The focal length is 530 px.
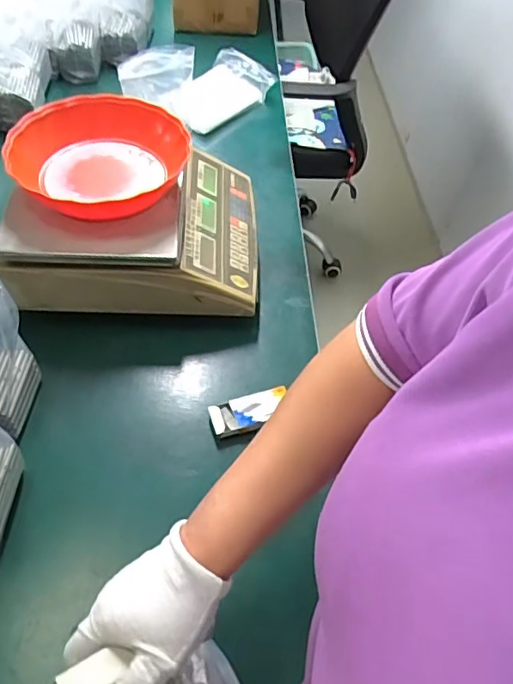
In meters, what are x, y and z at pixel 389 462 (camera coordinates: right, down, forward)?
(0.061, 0.056, 0.246)

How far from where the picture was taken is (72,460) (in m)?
0.562

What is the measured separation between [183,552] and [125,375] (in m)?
0.327

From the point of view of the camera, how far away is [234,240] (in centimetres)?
70.7

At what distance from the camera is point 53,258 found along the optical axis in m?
0.587

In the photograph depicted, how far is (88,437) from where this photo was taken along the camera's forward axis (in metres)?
0.578

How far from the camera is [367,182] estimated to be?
5.900 feet

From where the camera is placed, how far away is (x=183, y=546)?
332mm

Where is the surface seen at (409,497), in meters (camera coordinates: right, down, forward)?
(0.065, 0.067, 0.229)

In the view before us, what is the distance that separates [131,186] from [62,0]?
610mm

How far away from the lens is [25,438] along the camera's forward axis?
57.8 cm

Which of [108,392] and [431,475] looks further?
[108,392]

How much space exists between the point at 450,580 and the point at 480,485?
0.038 metres

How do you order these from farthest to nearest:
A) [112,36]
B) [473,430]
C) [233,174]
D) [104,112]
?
[112,36] → [233,174] → [104,112] → [473,430]

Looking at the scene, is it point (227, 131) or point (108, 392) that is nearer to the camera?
point (108, 392)

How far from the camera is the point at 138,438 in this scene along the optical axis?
575 millimetres

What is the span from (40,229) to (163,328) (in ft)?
0.597

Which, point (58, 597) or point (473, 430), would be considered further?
point (58, 597)

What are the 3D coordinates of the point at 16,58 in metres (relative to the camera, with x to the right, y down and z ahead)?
(-0.403, -0.475, 0.905)

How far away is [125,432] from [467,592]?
443mm

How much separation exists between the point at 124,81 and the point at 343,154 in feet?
2.571

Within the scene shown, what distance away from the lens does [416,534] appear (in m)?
0.220

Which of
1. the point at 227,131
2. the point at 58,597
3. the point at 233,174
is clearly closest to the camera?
the point at 58,597
